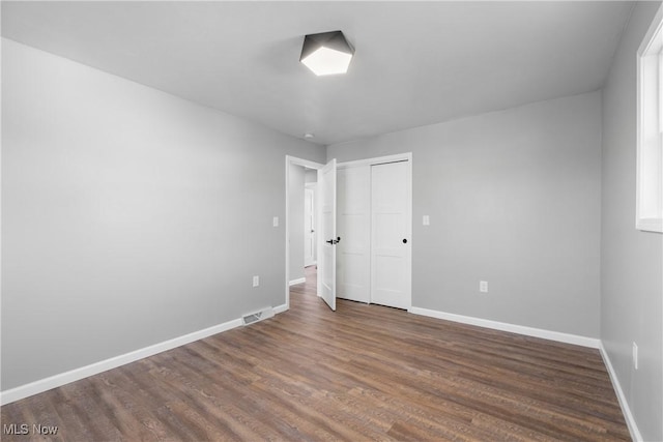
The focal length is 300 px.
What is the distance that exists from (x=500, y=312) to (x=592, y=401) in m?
1.40

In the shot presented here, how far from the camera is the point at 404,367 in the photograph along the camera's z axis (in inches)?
102

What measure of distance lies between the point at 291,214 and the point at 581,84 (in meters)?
4.68

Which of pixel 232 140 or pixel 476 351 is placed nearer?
pixel 476 351

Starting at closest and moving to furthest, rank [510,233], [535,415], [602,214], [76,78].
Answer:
[535,415], [76,78], [602,214], [510,233]

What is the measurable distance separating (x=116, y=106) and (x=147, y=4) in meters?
1.19

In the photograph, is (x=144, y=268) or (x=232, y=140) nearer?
(x=144, y=268)

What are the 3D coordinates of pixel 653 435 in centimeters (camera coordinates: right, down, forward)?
(149, 99, 141)

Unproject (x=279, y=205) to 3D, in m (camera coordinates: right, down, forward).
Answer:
(-0.72, -0.21, 4.16)

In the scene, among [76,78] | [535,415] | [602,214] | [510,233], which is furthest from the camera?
[510,233]

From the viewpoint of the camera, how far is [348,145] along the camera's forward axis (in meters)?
4.79

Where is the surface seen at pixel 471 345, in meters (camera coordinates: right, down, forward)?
(1.41, 1.25, 3.05)

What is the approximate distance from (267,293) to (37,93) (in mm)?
2900

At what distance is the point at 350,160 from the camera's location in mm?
4770

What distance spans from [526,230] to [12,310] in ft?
14.9

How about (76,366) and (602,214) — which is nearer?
(76,366)

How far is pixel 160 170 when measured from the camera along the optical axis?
9.57ft

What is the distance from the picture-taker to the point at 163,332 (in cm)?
294

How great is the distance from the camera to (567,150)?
311cm

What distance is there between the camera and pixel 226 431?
5.96 feet

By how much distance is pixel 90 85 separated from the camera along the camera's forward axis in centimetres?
247

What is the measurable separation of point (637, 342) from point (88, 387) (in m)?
3.62

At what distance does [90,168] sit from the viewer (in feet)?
8.09
